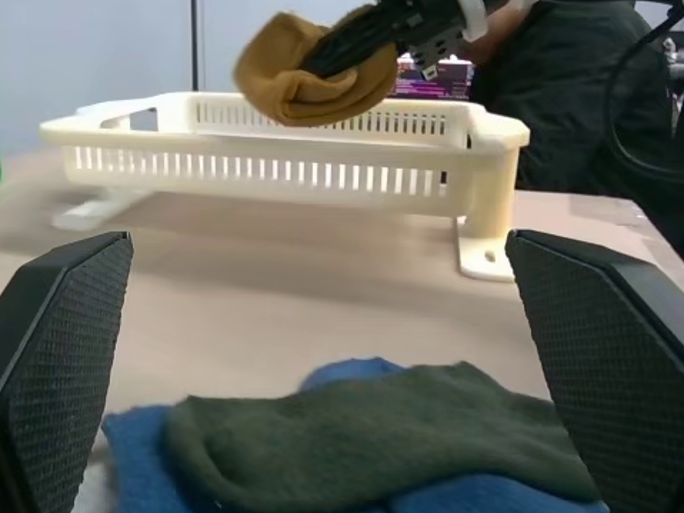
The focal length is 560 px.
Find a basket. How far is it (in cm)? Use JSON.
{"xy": [283, 155], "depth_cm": 37.7}
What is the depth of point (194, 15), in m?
1.13
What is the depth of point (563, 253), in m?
0.09
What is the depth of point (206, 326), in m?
0.34
